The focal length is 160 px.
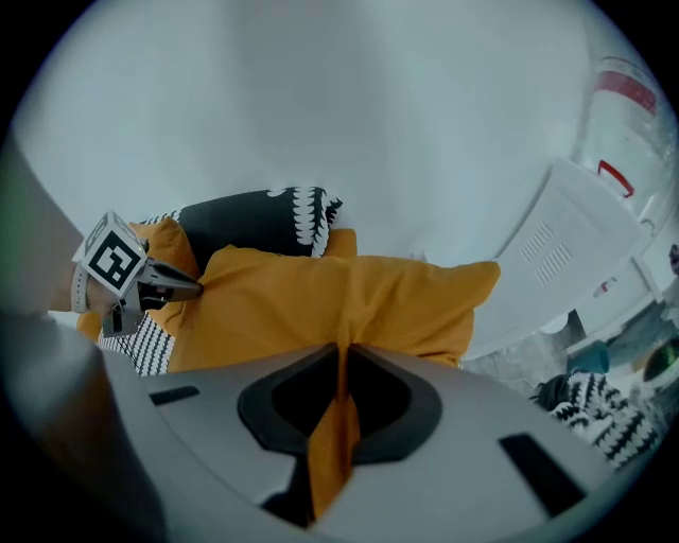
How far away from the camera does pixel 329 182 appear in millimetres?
348

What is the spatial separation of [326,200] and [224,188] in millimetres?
293

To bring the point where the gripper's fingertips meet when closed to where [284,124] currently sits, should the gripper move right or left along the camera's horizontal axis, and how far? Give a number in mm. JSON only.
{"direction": "left", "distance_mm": 109}

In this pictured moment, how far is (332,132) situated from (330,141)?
2.0 cm

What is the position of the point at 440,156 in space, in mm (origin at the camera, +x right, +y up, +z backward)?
(211, 240, -271)

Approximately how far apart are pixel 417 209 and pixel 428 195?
0.147 feet

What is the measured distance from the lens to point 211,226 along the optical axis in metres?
0.36

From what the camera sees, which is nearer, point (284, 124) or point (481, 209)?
point (284, 124)

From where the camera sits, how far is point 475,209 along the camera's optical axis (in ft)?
1.15

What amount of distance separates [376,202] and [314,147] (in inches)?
7.49

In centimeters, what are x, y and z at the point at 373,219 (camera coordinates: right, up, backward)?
(8.4, 13.1, -41.4)

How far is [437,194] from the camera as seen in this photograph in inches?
13.44

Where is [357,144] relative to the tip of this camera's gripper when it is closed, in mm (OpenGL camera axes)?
(36, 303, -171)

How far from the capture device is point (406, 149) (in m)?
0.27

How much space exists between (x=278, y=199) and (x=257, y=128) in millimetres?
165

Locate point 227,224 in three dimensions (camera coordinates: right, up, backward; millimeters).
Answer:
(-304, 115, -362)

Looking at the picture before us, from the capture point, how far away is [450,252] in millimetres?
467

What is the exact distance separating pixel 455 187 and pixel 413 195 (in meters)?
0.11

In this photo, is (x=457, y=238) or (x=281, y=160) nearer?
(x=281, y=160)

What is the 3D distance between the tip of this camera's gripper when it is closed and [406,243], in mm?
428

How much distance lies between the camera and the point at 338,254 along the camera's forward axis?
1.215 feet

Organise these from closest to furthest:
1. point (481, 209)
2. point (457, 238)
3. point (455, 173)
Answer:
point (455, 173)
point (481, 209)
point (457, 238)

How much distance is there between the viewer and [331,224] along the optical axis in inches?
16.74

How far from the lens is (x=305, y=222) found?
13.65 inches

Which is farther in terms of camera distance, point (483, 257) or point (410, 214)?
point (483, 257)

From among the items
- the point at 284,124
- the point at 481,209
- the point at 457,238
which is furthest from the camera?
the point at 457,238
